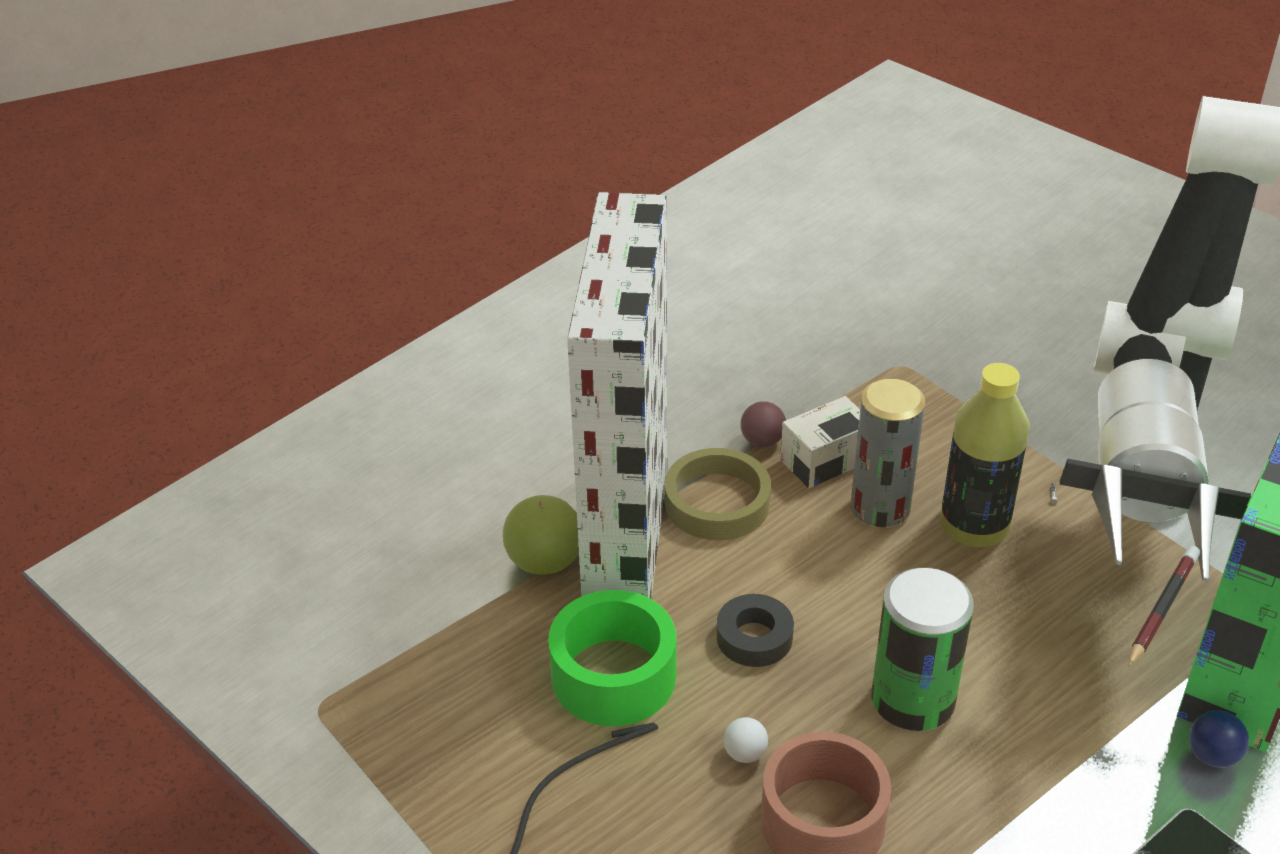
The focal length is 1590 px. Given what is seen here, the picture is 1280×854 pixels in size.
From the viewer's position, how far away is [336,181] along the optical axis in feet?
9.871

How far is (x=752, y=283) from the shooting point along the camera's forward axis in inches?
66.31

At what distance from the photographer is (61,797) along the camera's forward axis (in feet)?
6.440

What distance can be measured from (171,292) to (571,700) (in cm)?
174.3

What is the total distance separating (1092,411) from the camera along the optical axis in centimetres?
152.2

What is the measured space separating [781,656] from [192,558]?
521 millimetres

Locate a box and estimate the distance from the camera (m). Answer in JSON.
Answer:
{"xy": [620, 392], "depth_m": 1.160}

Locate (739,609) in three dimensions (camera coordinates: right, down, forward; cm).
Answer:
(8.2, 15.0, 131.1)

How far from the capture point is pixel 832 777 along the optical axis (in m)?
1.202

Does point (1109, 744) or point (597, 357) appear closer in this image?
point (597, 357)

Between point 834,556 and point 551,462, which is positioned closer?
point 834,556

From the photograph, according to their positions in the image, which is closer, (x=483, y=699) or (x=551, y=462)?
(x=483, y=699)

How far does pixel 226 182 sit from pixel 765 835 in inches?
85.87

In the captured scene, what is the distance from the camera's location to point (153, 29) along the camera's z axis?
3278mm

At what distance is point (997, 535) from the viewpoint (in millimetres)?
1382

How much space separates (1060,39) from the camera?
3390 millimetres

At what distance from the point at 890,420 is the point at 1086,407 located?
0.995ft

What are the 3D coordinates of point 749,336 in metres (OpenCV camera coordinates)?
(0.111, -0.092, 1.616)
